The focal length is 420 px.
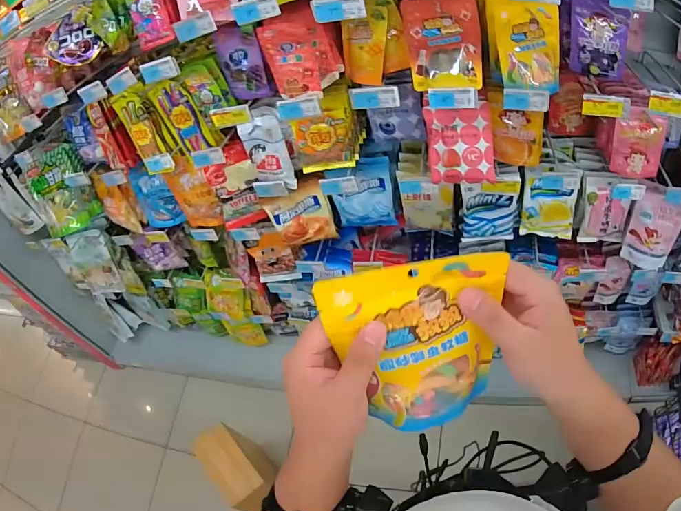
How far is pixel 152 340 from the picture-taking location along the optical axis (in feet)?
5.91

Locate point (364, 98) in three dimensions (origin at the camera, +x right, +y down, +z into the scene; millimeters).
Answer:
(43, -276, 706)

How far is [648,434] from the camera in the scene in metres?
0.27

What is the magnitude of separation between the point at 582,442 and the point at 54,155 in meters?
1.32

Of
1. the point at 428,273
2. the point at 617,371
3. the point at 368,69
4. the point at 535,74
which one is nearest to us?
the point at 428,273

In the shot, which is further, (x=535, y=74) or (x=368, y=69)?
(x=368, y=69)

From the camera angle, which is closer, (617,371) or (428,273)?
(428,273)

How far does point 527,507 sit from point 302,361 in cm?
33.2

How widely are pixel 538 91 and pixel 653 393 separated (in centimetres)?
122.2

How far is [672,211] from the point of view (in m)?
0.74

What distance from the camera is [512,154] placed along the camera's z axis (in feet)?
2.73

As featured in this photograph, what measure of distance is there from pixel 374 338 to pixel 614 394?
20.8cm

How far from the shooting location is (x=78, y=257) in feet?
4.74

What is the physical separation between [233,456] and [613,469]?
118.5 cm

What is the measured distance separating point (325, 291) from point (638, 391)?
1463mm

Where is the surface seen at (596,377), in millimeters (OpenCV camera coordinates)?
(202, 91, 278)

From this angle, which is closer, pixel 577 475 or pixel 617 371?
pixel 577 475

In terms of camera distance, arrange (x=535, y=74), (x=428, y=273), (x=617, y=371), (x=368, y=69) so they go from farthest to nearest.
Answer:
(x=617, y=371) → (x=368, y=69) → (x=535, y=74) → (x=428, y=273)

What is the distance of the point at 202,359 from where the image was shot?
1.70 m

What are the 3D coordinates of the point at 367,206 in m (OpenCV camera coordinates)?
(0.068, -0.122, 1.061)

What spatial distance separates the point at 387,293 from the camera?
0.28 m

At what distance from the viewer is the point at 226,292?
4.697 ft

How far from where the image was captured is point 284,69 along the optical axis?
2.390ft
